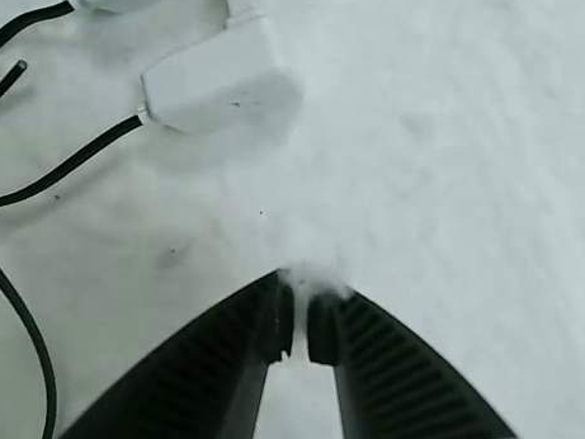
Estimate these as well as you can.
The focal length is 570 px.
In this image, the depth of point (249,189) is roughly 0.210 metres.
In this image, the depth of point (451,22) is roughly 0.195 metres.
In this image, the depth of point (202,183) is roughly 0.214 metres.
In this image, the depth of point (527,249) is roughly 0.188 metres.
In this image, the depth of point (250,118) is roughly 0.210 metres.
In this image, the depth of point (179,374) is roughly 0.103 metres.
